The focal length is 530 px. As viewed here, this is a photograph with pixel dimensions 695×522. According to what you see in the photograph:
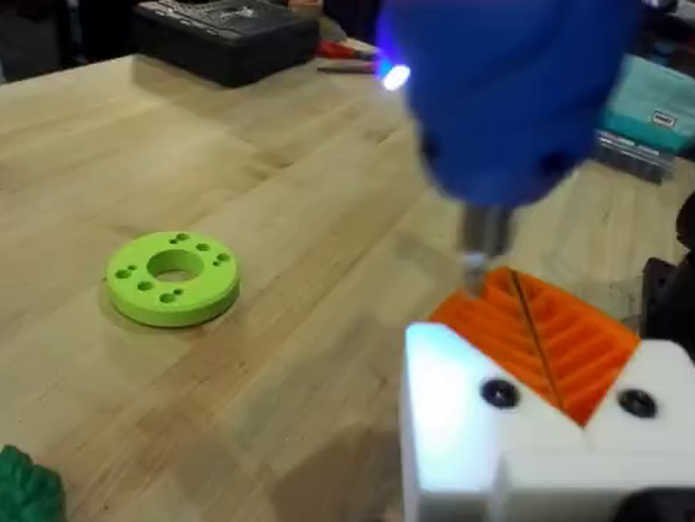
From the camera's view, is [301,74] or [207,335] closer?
[207,335]

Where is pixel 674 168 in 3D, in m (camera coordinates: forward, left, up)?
(0.784, -0.504, 0.142)

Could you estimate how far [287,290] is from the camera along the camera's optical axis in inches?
16.41

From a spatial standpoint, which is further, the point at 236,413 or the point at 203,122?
the point at 203,122

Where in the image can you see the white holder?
(561, 437)

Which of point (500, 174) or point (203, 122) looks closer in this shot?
point (500, 174)

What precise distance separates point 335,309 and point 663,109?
588mm

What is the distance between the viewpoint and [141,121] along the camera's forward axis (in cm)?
59.3

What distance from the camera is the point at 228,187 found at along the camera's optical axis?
1.700 feet

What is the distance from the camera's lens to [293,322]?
15.38 inches

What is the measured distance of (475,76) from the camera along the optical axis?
89 mm

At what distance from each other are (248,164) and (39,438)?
1.109ft

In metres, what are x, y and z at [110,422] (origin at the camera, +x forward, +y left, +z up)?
(0.305, 0.132, -0.091)

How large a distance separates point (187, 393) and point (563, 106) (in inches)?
11.56

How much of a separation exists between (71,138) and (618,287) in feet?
1.83

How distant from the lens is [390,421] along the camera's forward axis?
1.102 ft

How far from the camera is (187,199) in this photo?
493 millimetres

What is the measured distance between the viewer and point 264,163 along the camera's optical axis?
57.0 centimetres
